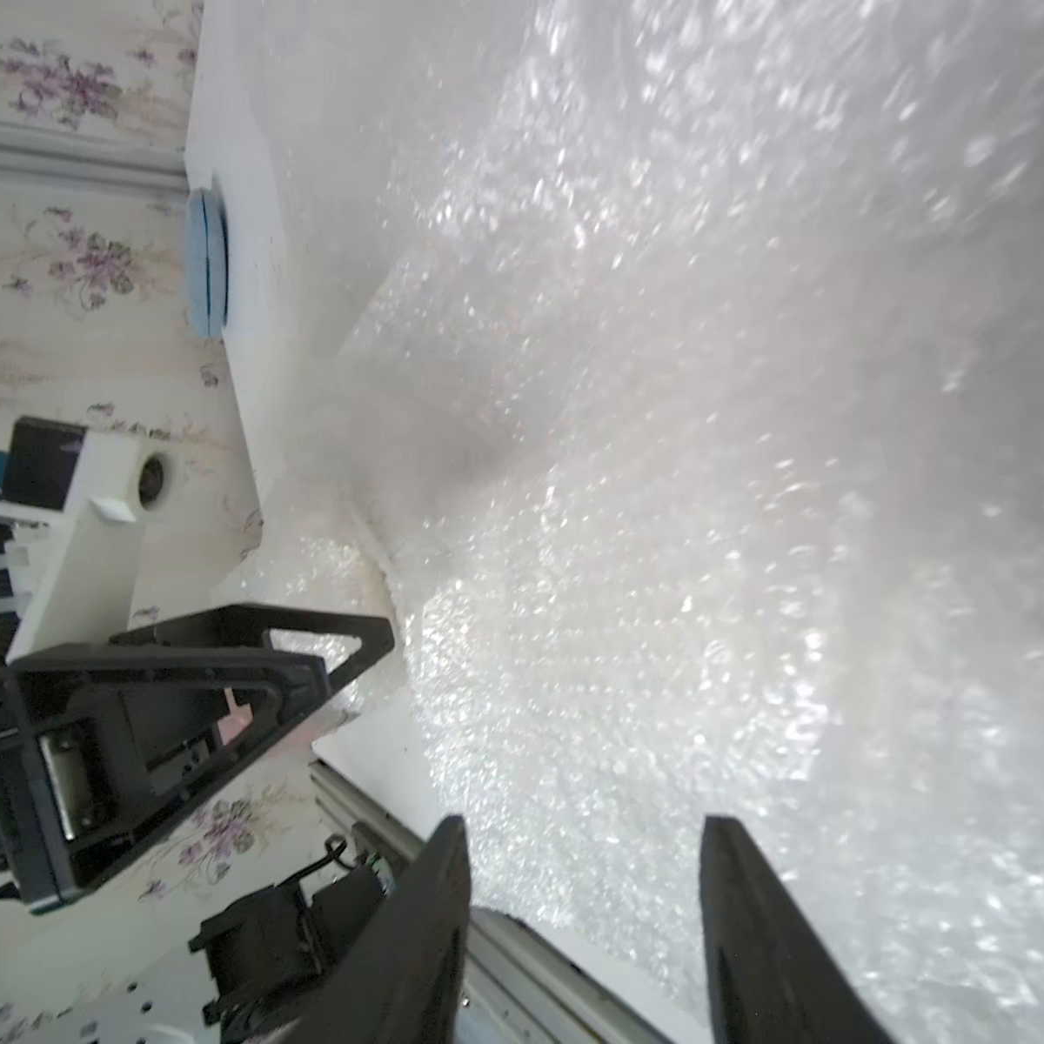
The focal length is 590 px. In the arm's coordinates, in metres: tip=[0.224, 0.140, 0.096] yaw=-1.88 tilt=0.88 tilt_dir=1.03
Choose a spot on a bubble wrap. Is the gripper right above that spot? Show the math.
Bubble wrap: at (844, 432)
Spot straight below the gripper: (850, 660)
Gap right in the image ≈ -0.008 m
Gap up in the image ≈ 0.054 m
Image right, in the arm's axes = (cos(yaw), sin(yaw)) = (cos(-1.88), sin(-1.88)) = (-0.304, -0.953)
Image up, in the arm's axes = (-sin(yaw), cos(yaw)) = (0.953, -0.304)
Move = gap right × image right + gap up × image up = -0.008 × (-0.304, -0.953) + 0.054 × (0.953, -0.304) = (0.054, -0.009) m
New position = tip + move = (0.224, 0.140) + (0.054, -0.009) = (0.278, 0.131) m
Length of the move = √(0.054² + (-0.009)²) = 0.055 m
Lined up (within 0.02 m)? 0.055 ≥ 0.02, so no
